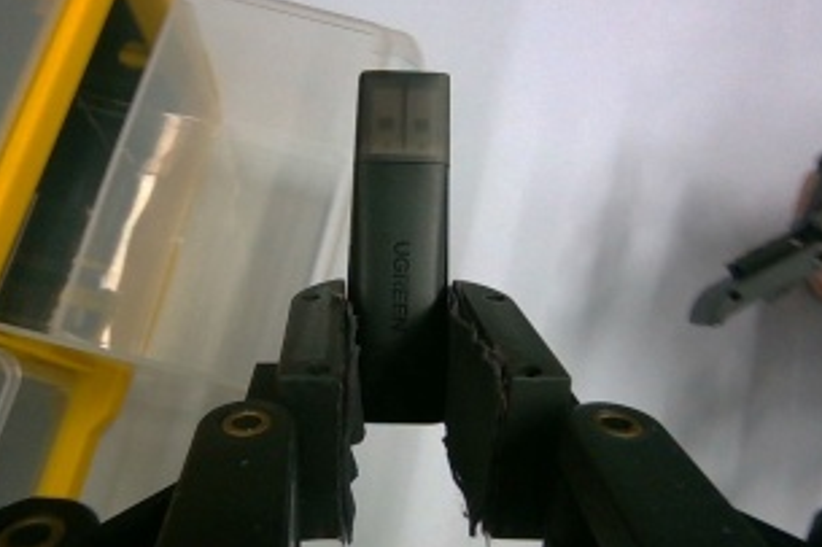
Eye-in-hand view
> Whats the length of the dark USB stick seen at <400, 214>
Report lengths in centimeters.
About 5.4 cm.
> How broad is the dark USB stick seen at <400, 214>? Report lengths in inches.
About 0.6 in.
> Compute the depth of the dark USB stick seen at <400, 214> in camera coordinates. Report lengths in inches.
About 3.6 in.
